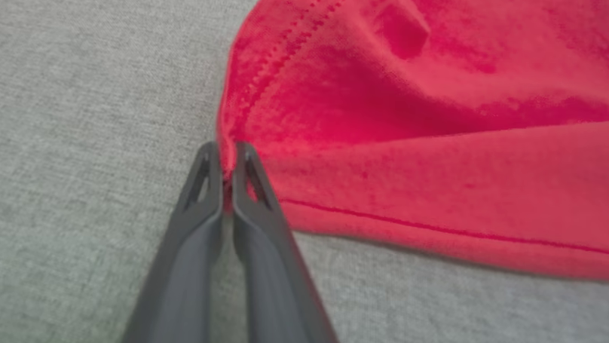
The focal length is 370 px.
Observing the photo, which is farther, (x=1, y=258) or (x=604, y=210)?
(x=604, y=210)

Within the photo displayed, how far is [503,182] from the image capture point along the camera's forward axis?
12.1 cm

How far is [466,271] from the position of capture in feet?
0.372

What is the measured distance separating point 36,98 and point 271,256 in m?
0.098

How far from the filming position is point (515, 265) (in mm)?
117

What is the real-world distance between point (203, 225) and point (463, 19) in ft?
0.439

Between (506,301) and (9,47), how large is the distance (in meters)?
0.180

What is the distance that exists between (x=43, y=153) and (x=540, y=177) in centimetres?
14.9

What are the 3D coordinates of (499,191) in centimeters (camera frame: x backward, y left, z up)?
(-12.0, -5.6, -0.5)

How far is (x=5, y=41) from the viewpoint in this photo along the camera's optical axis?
0.116 metres

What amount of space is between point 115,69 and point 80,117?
2.4cm

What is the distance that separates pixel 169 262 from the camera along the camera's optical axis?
2.52 inches

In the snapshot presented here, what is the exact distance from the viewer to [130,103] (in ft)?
0.375

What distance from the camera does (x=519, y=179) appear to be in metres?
0.122

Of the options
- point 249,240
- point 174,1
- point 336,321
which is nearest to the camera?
point 249,240

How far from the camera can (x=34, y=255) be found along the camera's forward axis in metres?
0.084

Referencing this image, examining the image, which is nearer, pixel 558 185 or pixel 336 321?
pixel 336 321

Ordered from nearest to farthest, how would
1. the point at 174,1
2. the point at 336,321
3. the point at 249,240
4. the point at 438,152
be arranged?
the point at 249,240, the point at 336,321, the point at 438,152, the point at 174,1

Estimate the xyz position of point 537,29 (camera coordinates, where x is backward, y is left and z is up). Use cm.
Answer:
(-16.1, -9.4, 5.8)

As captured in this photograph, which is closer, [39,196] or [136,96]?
[39,196]

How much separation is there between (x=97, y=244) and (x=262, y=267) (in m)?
0.050

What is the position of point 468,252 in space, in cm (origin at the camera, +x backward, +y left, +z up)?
(-11.4, -4.4, -2.2)

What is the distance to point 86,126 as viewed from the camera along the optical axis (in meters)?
0.106
